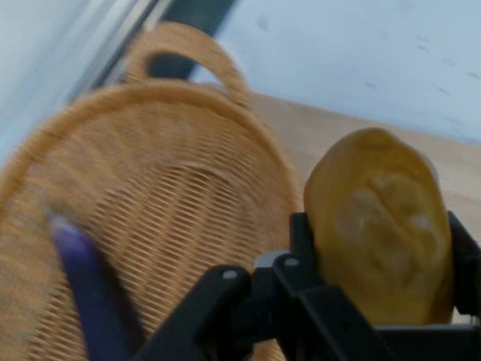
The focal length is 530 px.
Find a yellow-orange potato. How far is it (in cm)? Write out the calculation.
Pixel: (379, 223)
Opposite edges: (315, 248), (447, 215)
Apparent size = √((447 − 315)² + (248 − 215)²) = 136 px
Actual size ≈ 3.9 cm
Depth = focal length × actual size ÷ apparent size = 530 × 3.9 ÷ 136 = 15.2 cm
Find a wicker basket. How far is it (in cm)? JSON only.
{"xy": [168, 193], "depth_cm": 47.0}
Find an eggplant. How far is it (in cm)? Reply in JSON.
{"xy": [92, 291], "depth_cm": 42.2}
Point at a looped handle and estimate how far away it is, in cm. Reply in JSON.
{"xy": [180, 52], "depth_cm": 40.1}
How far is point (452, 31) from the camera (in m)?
0.512
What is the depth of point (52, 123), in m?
0.451
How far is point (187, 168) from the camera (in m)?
0.472
